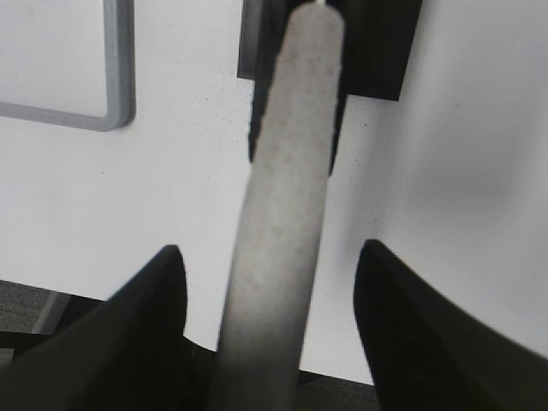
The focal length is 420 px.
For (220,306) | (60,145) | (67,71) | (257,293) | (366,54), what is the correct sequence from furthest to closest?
(220,306) > (60,145) > (67,71) > (366,54) > (257,293)

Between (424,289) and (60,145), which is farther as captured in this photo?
(60,145)

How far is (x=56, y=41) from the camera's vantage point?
0.690 ft

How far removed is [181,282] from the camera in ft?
0.372

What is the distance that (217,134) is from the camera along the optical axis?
0.731 ft

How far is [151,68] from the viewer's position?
0.214m

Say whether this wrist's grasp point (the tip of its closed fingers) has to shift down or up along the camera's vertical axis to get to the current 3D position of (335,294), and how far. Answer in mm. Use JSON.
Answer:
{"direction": "down", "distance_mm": 37}

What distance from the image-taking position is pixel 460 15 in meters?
0.184

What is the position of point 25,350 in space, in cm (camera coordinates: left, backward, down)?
(29.0, -49.0, 18.6)

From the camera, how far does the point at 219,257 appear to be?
25.4 cm

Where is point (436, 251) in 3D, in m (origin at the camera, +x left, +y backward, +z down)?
(-0.088, -0.231, 0.034)

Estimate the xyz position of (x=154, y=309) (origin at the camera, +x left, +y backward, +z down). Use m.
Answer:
(0.026, -0.092, 0.026)

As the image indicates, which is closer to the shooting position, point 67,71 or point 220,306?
point 67,71

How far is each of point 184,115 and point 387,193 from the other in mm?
114

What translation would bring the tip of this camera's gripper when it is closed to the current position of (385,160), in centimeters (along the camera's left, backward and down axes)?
(-5.7, -9.4, -4.0)

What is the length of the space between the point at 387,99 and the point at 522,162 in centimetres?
7.3

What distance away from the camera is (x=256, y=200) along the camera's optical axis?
3.12 inches

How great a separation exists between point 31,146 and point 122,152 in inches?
2.14

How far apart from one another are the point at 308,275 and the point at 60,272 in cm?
24.5

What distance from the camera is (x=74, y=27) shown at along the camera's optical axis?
206mm

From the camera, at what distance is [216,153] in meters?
0.227

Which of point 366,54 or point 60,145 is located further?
point 60,145

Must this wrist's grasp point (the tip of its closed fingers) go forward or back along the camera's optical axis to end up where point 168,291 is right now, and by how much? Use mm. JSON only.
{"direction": "back", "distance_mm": 20}

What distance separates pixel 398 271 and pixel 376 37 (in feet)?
0.414

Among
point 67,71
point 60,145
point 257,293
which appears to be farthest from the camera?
point 60,145

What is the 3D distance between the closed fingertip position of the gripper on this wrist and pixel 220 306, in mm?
159

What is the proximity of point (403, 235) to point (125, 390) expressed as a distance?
0.183 m
